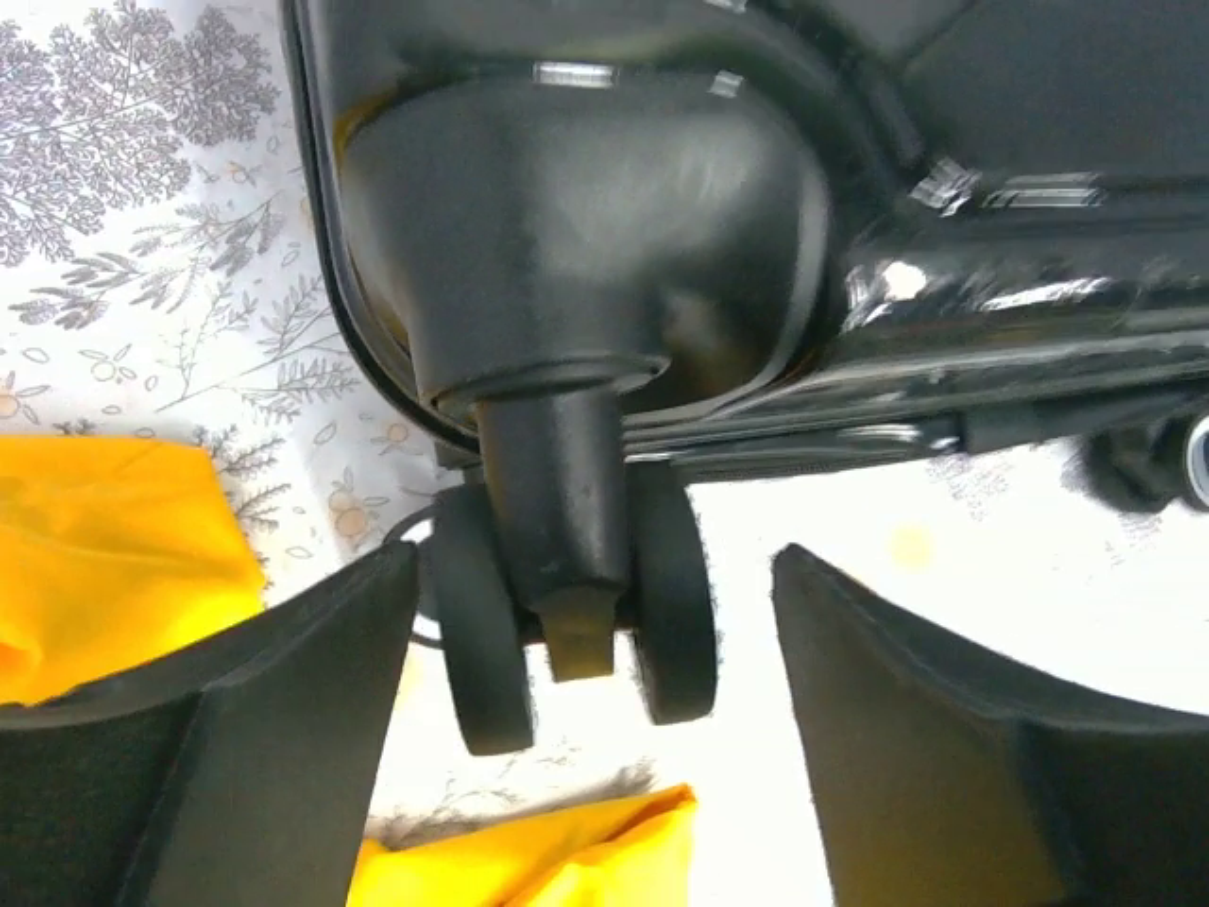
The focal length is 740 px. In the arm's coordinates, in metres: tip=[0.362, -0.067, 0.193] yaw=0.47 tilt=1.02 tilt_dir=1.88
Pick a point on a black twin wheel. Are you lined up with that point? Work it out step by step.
Black twin wheel: at (665, 609)
Going straight down, the gripper lands at: (583, 546)
Error right in the picture ≈ 0.009 m
Error up in the picture ≈ -0.011 m
Picture right, in the arm's axes = (cos(yaw), sin(yaw)) = (cos(0.47), sin(0.47)) = (0.892, 0.453)
Picture up, in the arm's axes = (-sin(yaw), cos(yaw)) = (-0.453, 0.892)
Move = error right · picture right + error up · picture up = 0.009 · (0.892, 0.453) + (-0.011) · (-0.453, 0.892) = (0.013, -0.006) m
Goal = tip + move = (0.362, -0.067) + (0.013, -0.006) = (0.375, -0.073) m
Distance to move = √(0.013² + (-0.006)²) = 0.014 m
Lined up (within 0.02 m)? 0.014 < 0.02, so yes
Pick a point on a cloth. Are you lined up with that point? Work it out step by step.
Cloth: at (618, 851)
Going straight down, the gripper lands at: (583, 546)
Error right in the picture ≈ 0.051 m
Error up in the picture ≈ -0.122 m
Picture right, in the arm's axes = (cos(yaw), sin(yaw)) = (cos(0.47), sin(0.47)) = (0.892, 0.453)
Picture up, in the arm's axes = (-sin(yaw), cos(yaw)) = (-0.453, 0.892)
Move = error right · picture right + error up · picture up = 0.051 · (0.892, 0.453) + (-0.122) · (-0.453, 0.892) = (0.101, -0.086) m
Goal = tip + move = (0.362, -0.067) + (0.101, -0.086) = (0.463, -0.153) m
Distance to move = √(0.101² + (-0.086)²) = 0.133 m
Lined up (within 0.02 m)? 0.133 ≥ 0.02, so no
